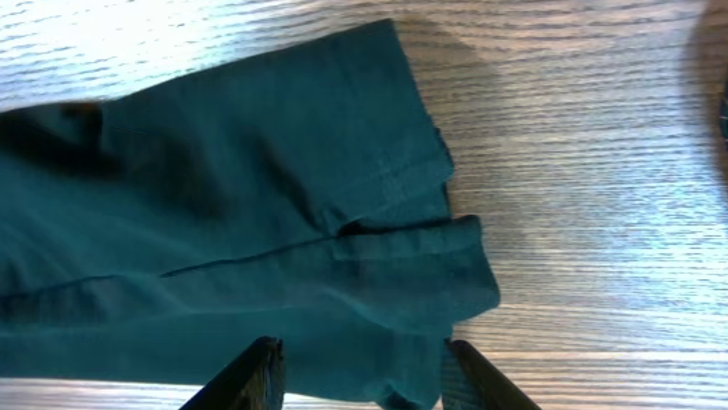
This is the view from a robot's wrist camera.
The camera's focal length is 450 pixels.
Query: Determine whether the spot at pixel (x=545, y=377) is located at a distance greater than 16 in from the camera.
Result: No.
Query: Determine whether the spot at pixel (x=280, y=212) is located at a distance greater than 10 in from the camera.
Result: No.
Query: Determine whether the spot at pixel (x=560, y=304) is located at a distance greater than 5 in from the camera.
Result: Yes.
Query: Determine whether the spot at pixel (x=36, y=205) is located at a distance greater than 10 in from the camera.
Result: No.
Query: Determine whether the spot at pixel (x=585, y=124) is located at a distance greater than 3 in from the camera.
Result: Yes.
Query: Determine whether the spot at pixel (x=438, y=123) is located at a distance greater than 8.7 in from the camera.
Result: No.
